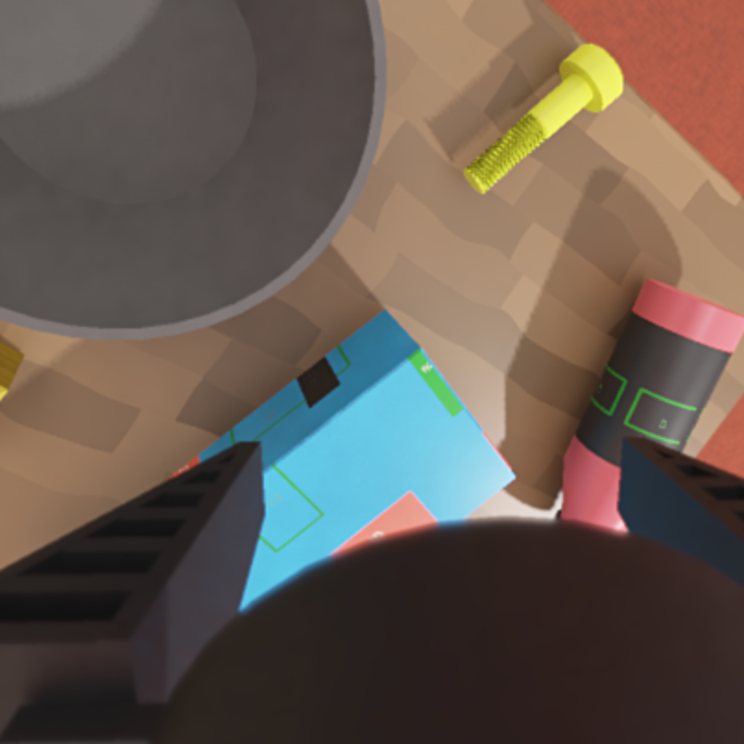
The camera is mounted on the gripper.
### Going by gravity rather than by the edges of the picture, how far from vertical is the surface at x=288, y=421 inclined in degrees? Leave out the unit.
0

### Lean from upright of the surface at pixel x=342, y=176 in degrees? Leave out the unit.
19

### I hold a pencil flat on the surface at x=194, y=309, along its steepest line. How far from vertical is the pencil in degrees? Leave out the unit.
19

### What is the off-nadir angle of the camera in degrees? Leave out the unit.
29

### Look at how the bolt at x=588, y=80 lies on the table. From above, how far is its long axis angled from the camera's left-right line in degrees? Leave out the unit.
39

